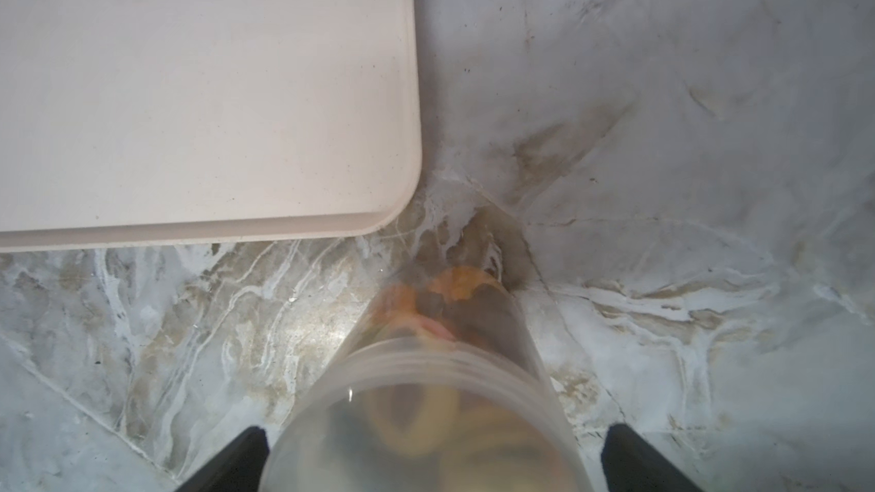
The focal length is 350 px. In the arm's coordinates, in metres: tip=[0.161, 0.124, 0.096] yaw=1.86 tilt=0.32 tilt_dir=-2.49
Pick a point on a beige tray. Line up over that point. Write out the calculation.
Beige tray: pixel (185, 85)
Where the gripper would land: (439, 444)
Offset right in the picture ≈ -0.135 m
Offset up in the picture ≈ 0.109 m
Picture right, in the arm's axes = (cos(yaw), sin(yaw)) = (cos(1.86), sin(1.86)) = (-0.285, 0.958)
Picture up, in the arm's axes = (-sin(yaw), cos(yaw)) = (-0.958, -0.285)
Move = offset right × picture right + offset up × picture up = -0.135 × (-0.285, 0.958) + 0.109 × (-0.958, -0.285) = (-0.066, -0.160) m
New position = tip + move = (0.161, 0.124) + (-0.066, -0.160) = (0.095, -0.036) m
Length of the move = √((-0.066)² + (-0.160)²) = 0.173 m
Lined up to begin with (within 0.02 m)? 0.173 ≥ 0.02, so no
